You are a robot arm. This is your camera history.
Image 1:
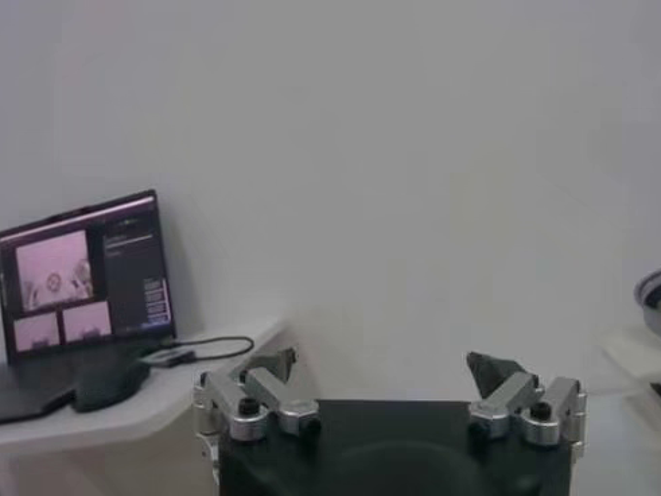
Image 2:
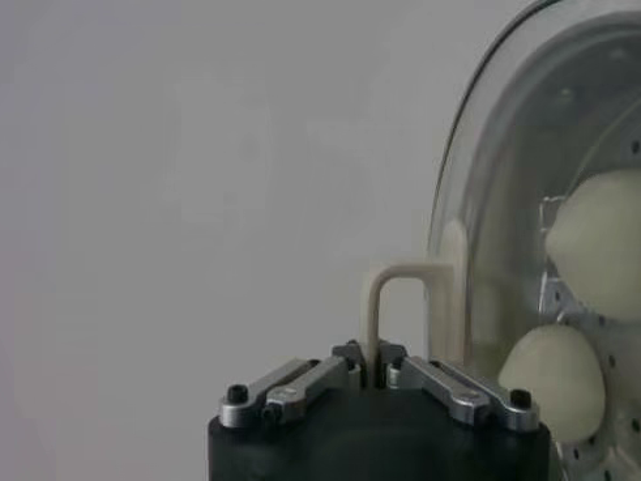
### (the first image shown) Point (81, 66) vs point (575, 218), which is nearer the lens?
Point (575, 218) is in front.

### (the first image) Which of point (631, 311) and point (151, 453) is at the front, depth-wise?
Point (631, 311) sits closer.

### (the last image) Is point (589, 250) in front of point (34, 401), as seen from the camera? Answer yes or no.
Yes

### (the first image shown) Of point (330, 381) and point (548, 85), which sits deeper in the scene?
Point (330, 381), it's more distant.

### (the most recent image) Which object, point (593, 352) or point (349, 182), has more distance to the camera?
Point (349, 182) is the more distant one.

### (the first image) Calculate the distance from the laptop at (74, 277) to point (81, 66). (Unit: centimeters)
Around 39.3 cm.

